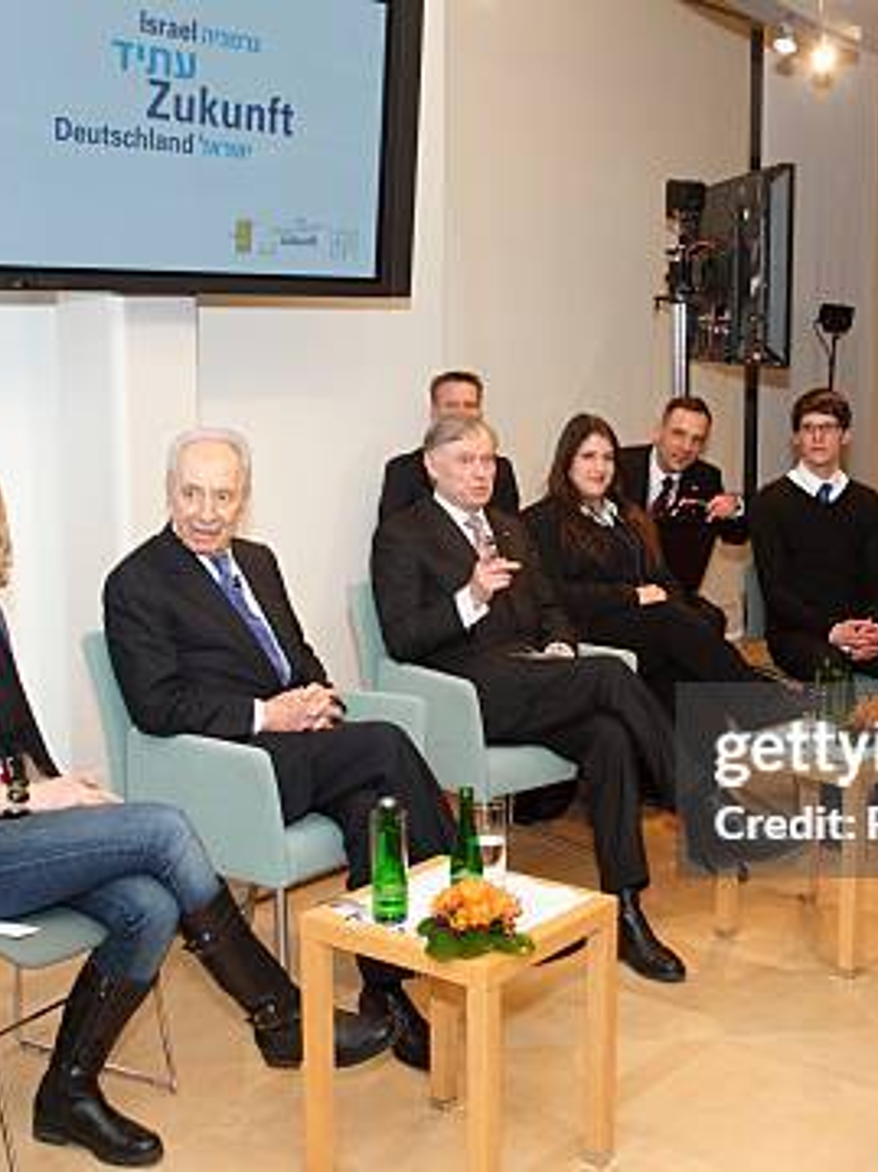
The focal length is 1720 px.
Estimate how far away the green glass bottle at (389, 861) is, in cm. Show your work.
Edge pixels: (389, 796), (389, 926)
Physical size ≈ 24.2 cm
Size in the image = 926 − 796 = 130 px
Distance from the camera = focal length × physical size / size in the image = 1720 × 24.2 / 130 = 320.2 cm
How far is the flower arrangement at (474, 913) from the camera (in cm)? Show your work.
Edge pixels: (419, 934), (527, 934)
Physical size ≈ 18.7 cm
Size in the image = 527 − 419 = 108 px
Distance from the camera = focal length × physical size / size in the image = 1720 × 18.7 / 108 = 297.8 cm
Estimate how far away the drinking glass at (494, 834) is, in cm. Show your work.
Edge pixels: (492, 797), (492, 880)
Physical size ≈ 16.0 cm
Size in the image = 880 − 797 = 83 px
Distance from the camera = focal length × physical size / size in the image = 1720 × 16.0 / 83 = 331.6 cm
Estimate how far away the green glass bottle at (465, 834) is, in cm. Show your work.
Edge pixels: (467, 786), (467, 877)
Physical size ≈ 17.5 cm
Size in the image = 877 − 786 = 91 px
Distance from the camera = focal length × physical size / size in the image = 1720 × 17.5 / 91 = 330.8 cm
